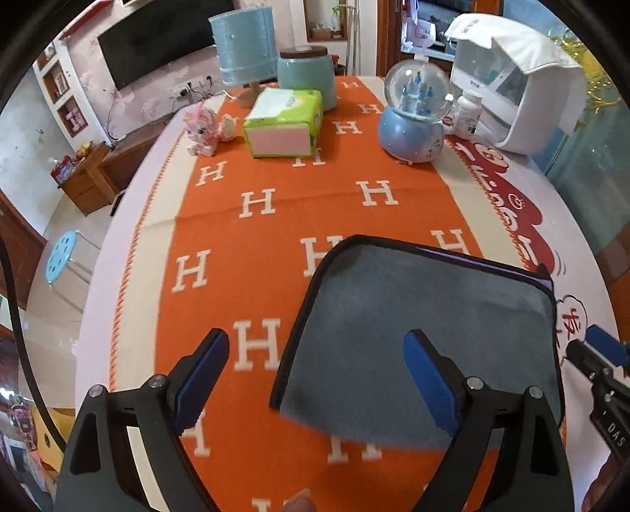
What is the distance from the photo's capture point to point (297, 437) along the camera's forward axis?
16.4 cm

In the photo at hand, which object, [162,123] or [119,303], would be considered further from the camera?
[162,123]

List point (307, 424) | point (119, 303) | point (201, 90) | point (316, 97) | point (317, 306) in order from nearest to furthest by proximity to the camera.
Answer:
point (307, 424) < point (317, 306) < point (119, 303) < point (316, 97) < point (201, 90)

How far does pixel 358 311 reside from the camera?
0.20 meters

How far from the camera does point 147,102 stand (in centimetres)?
131.1

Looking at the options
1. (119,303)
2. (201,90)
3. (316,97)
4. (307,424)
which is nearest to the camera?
(307,424)

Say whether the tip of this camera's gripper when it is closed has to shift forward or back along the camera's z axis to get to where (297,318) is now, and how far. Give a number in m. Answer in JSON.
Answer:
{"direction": "forward", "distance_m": 0.069}

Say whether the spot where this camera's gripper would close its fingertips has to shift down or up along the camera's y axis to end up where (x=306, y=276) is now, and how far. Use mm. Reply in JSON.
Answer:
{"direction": "up", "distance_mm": 25}

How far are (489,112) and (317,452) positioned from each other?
60.3cm

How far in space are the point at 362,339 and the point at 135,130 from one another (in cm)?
246.3

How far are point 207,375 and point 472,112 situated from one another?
1.693 feet

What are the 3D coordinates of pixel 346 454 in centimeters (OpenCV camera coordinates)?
(2.7, 15.4, 15.3)

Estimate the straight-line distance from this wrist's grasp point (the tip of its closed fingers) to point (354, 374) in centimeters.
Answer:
7.2

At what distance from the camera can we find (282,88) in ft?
1.17

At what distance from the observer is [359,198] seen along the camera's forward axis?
0.28 meters

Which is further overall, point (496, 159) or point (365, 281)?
point (496, 159)

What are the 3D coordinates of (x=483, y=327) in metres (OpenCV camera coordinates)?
(0.164, 0.059, 0.187)

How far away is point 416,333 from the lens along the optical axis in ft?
0.35

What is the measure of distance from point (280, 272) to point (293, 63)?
0.36 metres

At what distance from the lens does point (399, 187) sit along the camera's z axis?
29.1 centimetres

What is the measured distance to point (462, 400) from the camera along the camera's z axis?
2.46 inches

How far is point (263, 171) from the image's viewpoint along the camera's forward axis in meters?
0.32

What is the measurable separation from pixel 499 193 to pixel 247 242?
1.227 ft

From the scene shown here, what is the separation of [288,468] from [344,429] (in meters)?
0.07

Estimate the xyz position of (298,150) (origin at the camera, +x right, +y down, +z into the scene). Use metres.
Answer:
(-0.022, -0.168, 0.321)

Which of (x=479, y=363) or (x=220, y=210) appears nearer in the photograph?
(x=479, y=363)

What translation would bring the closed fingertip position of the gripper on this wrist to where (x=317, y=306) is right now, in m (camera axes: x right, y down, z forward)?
(0.004, -0.001, 0.077)
